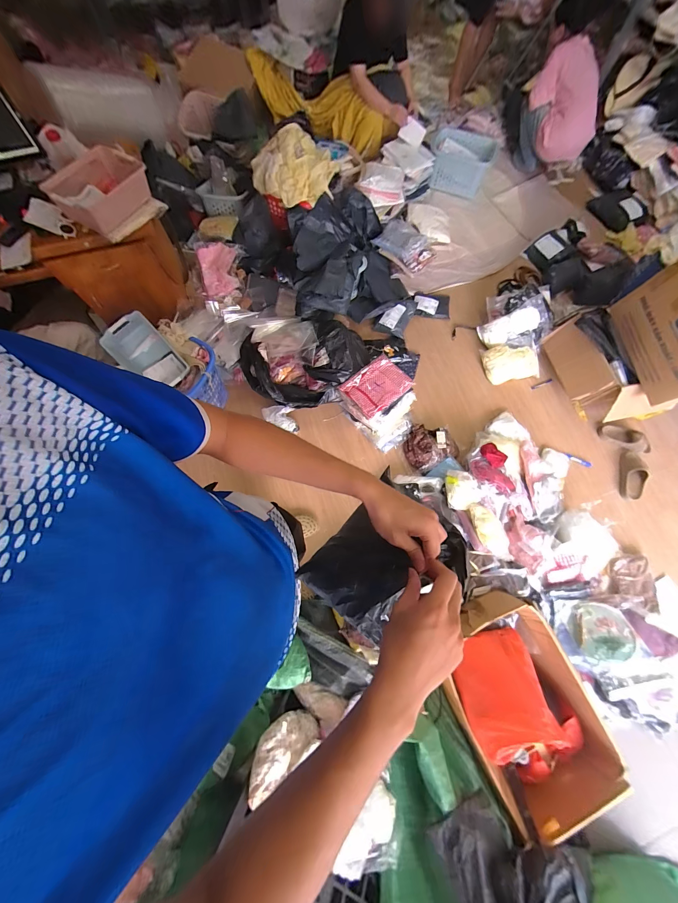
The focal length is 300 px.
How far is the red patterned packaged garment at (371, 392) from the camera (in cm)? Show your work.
Endpoints: (353, 406), (401, 370)
Physical span ≈ 29.6 cm
Span in pixels = √((401 − 353)² + (406 − 370)²) = 60 px
Depth = focal length × physical span ÷ span in pixels = 300 × 29.6 ÷ 60 = 148.0 cm
